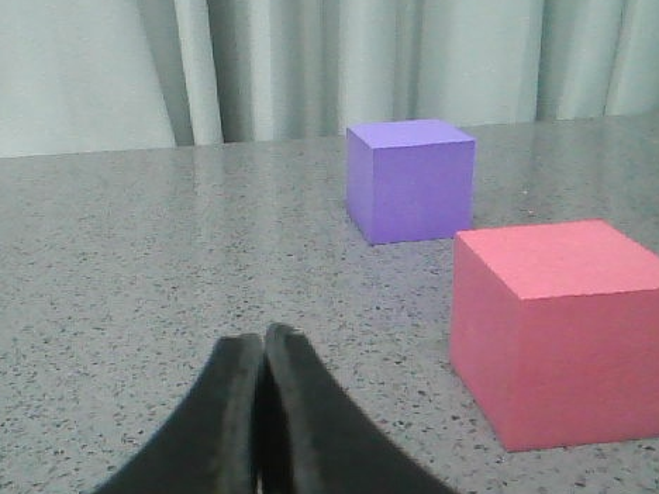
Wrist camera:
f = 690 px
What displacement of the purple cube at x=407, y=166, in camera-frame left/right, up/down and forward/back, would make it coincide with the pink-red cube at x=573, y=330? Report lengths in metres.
0.016 m to the right, 0.066 m down and 0.172 m back
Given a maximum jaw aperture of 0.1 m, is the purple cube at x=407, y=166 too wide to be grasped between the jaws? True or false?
False
